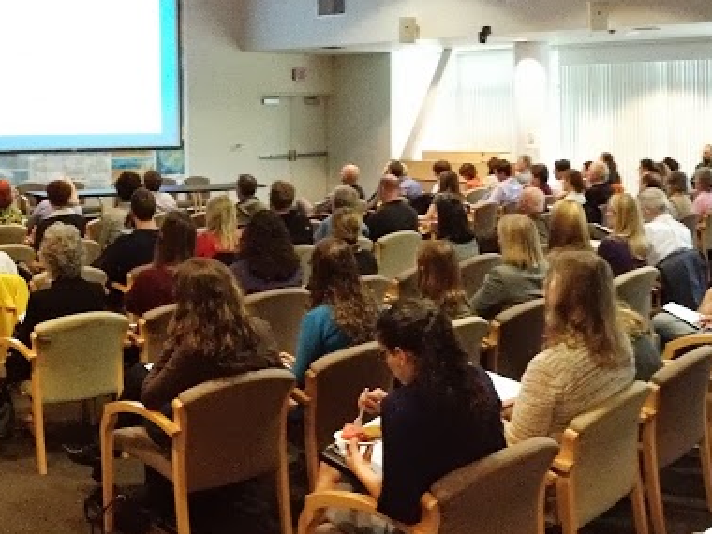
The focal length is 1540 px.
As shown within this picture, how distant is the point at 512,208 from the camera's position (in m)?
13.5

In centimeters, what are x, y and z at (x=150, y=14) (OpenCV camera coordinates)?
(-272, -345, 2218)

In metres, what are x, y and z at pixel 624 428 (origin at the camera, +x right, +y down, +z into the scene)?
(0.85, 0.51, 4.82)

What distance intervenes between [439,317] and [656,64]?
17.4 m

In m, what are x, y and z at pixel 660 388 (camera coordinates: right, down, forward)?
(1.05, 0.42, 5.29)

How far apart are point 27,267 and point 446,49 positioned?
1383cm

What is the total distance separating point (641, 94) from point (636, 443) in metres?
16.6

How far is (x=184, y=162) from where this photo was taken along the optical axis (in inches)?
891

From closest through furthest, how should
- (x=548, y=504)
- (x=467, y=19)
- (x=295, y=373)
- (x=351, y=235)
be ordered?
(x=548, y=504), (x=295, y=373), (x=351, y=235), (x=467, y=19)

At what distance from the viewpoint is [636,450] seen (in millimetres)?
4998

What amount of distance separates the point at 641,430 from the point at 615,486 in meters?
0.45

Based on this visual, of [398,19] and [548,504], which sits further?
[398,19]

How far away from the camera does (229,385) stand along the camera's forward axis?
5255 mm

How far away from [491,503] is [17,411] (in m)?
4.14

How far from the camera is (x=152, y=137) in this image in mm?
22296

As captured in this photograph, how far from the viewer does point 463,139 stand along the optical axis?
23.3 m

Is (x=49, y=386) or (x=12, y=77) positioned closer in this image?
(x=49, y=386)

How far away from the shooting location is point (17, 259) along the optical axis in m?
10.1

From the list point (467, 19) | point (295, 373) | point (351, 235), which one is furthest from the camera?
point (467, 19)

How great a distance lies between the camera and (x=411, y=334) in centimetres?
417

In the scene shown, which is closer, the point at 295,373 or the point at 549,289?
the point at 549,289

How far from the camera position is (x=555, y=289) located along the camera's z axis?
4.78 meters

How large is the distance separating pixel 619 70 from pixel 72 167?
7.44m
